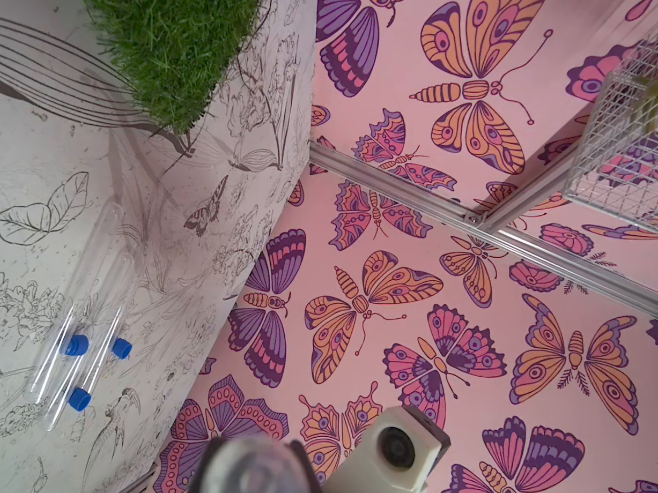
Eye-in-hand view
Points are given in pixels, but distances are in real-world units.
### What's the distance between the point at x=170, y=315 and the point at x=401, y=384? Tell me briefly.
Roughly 50.7 cm.

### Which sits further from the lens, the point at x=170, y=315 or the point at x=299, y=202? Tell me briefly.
Probably the point at x=299, y=202.

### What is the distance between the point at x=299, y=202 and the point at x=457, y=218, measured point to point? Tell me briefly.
Roughly 34.0 cm in a straight line.

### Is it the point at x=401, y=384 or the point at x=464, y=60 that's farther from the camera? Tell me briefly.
The more distant is the point at x=401, y=384.

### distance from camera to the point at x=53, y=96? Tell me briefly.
Roughly 16.8 cm from the viewpoint.

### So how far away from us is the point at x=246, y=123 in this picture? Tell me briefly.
Approximately 42.7 cm.

